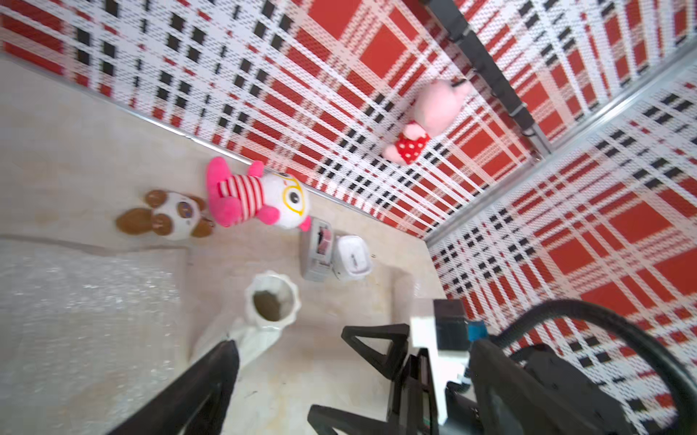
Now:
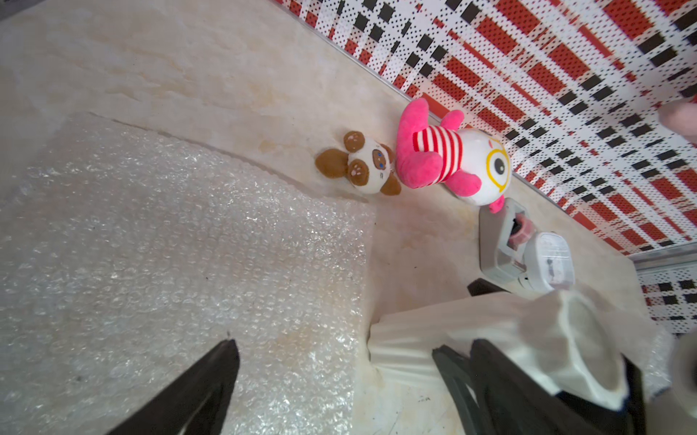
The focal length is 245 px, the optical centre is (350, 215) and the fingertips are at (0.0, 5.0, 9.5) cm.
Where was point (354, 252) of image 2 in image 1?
[164, 294]
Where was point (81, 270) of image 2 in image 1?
out of view
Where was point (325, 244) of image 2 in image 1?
[128, 295]
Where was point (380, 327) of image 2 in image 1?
[196, 346]
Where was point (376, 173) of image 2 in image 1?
[182, 221]
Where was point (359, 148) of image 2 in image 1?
[161, 203]
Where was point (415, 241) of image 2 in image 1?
[236, 269]
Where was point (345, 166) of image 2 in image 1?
[149, 221]
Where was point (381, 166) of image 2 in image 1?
[188, 215]
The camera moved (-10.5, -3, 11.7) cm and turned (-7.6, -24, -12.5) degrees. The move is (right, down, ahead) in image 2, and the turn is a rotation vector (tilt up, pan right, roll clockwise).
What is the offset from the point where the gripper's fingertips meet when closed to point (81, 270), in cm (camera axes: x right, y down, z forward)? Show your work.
Match in image 1: out of view, so can't triangulate
Estimated depth ~ 18.9 cm
Right of the camera ~ -20.9 cm
Down from the camera ~ 4.1 cm
From the fingertips = (right, down, depth) - fingertips = (-20.9, 4.1, 18.9) - (0.0, 5.0, 9.5) = (-20.9, -0.9, 9.4) cm
Between the fingers? no
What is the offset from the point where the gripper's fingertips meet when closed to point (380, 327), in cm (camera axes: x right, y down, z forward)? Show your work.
Match in image 1: (196, 346)
Lens distortion: small
Corrected for the turn = (196, 346) rotated by (7.6, 24, 12.5) degrees = (302, 271)
Shift in x = 302 - 380 = -78 px
Pixels from centre = 302 - 350 = -48 px
Depth = (focal length * move right - pixels from centre * move ahead) / shift = (245 * (-10.5) - (-48) * 11.7) / (-78) = (-2572.5 - (-561.6)) / (-78) = -2010.9 / (-78) = 25.8 cm
Right of the camera ~ 3.2 cm
Down from the camera ~ 11.1 cm
From the fingertips = (right, down, depth) - fingertips = (3.2, 11.1, 25.8) - (0.0, 5.0, 9.5) = (3.2, 6.1, 16.3) cm
Between the fingers? no
